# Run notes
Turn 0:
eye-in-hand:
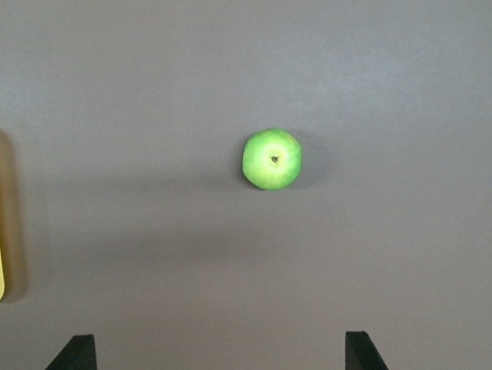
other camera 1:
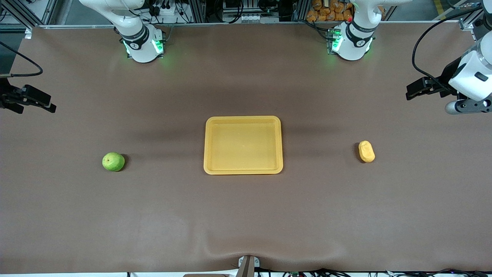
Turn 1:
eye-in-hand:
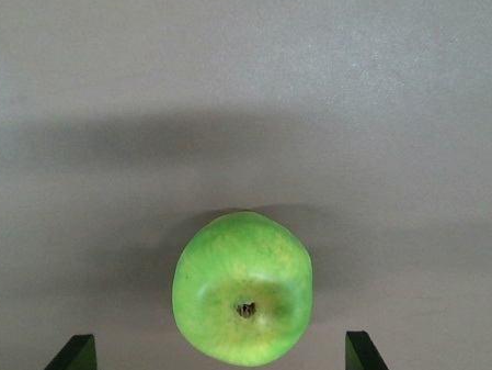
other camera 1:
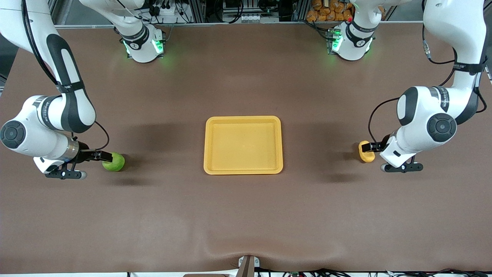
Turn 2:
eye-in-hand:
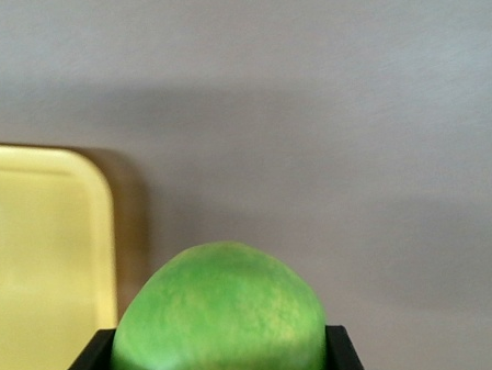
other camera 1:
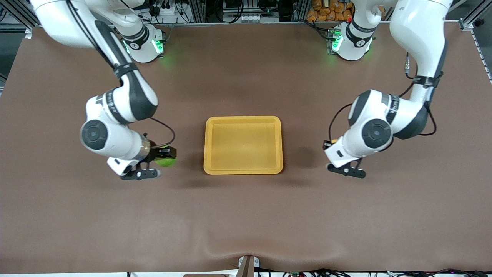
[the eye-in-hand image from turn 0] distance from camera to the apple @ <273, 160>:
52.5 cm
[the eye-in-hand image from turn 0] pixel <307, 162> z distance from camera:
58.2 cm
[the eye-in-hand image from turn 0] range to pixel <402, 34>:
54.7 cm
